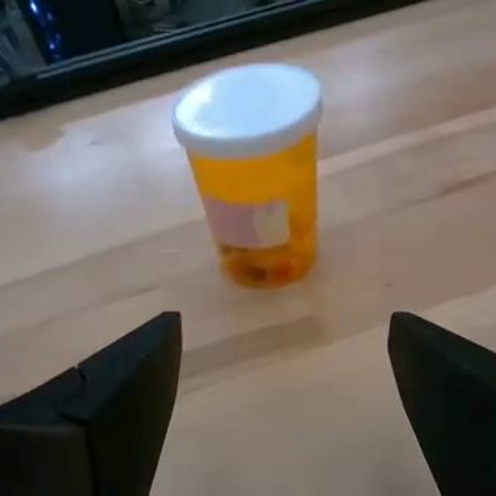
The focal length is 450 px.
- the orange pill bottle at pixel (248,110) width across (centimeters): 4
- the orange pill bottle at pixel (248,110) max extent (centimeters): 8
